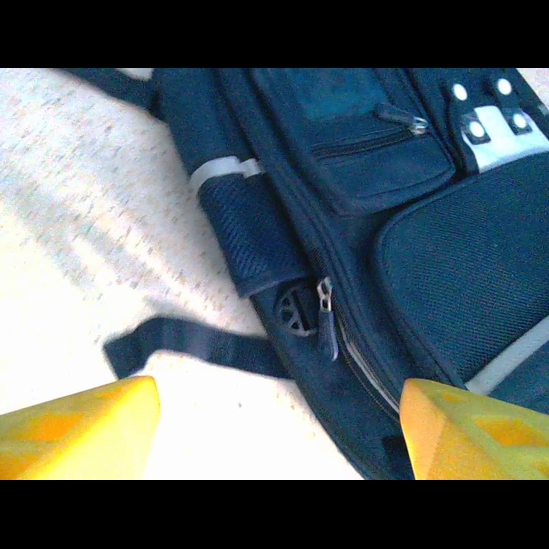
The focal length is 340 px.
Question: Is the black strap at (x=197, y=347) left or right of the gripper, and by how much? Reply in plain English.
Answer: Centering the tool tip on the black strap at (x=197, y=347) calls for a sideways translation of 5.4cm to the left.

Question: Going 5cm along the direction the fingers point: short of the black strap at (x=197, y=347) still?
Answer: yes

